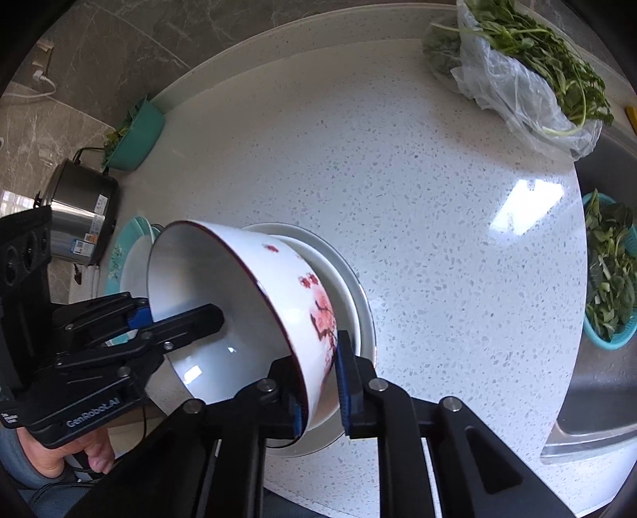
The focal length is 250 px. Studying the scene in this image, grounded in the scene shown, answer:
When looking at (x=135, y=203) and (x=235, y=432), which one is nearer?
(x=235, y=432)

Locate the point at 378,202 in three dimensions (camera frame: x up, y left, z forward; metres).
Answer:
(0.059, -0.047, 0.185)

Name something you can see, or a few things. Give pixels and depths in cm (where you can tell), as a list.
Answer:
- white bowl [278, 270]
- white plate [360, 303]: 12.1 cm
- steel pot [83, 216]
- steel sink [597, 379]
- teal bowl [135, 135]: 32.4 cm

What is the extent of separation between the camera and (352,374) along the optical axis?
8.2 centimetres

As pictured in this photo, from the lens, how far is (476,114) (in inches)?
6.18

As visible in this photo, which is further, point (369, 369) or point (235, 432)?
point (369, 369)

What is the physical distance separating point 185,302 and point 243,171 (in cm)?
18.1

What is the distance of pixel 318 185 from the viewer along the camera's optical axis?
20.8cm

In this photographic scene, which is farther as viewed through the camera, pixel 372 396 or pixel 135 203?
pixel 135 203

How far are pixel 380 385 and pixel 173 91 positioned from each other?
569mm

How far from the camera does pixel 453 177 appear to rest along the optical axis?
16.3 centimetres

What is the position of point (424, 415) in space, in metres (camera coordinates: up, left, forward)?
(-0.045, -0.034, 0.064)

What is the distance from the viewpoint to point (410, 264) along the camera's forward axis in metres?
0.17

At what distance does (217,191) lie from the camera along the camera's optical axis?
262 millimetres

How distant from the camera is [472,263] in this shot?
0.15 meters

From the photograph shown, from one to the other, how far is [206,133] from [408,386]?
0.41 meters

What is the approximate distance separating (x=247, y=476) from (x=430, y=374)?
0.488ft

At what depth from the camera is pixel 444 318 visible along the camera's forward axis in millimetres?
155
